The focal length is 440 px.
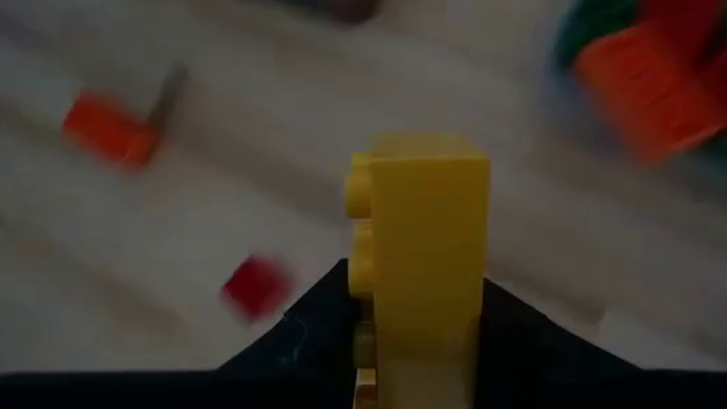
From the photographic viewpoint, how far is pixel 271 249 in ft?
1.031

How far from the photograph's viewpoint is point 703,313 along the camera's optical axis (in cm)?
25.8

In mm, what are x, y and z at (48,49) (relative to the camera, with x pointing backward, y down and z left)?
(-367, -131, 266)

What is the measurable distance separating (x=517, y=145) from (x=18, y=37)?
0.420 metres

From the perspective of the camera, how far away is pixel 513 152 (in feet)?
0.945

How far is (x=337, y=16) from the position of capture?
0.307 metres

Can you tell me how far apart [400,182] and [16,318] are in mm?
409

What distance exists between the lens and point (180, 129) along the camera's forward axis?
336 millimetres

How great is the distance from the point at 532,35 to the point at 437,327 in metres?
0.272

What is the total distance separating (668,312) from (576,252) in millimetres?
62

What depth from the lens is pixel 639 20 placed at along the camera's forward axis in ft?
0.735

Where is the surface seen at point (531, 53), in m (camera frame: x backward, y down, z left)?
(-0.291, -0.101, -0.112)

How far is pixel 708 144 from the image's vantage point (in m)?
0.213

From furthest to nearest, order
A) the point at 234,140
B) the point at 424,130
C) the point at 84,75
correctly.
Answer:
the point at 84,75, the point at 234,140, the point at 424,130

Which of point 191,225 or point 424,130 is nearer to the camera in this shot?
point 424,130

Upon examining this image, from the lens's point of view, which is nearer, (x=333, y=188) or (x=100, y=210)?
(x=333, y=188)

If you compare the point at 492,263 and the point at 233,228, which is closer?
the point at 492,263

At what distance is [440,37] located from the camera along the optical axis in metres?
0.304

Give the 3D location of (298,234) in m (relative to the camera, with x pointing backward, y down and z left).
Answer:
(-0.311, 0.022, 0.046)

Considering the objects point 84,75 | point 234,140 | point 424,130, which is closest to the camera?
point 424,130

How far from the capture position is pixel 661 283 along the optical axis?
0.264 metres

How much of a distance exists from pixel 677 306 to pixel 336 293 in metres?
0.265
